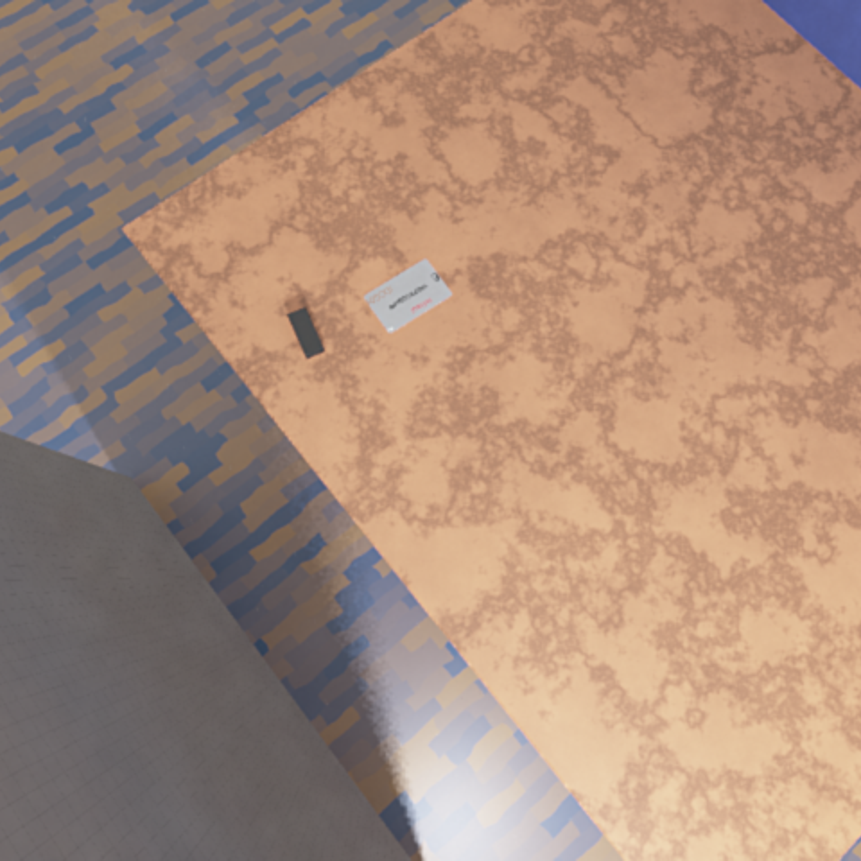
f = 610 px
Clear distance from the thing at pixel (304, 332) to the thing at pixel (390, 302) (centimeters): 6
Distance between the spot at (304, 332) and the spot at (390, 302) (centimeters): 10
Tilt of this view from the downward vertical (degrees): 14
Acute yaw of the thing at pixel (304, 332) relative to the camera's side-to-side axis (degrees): 65
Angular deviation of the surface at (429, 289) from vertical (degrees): 90
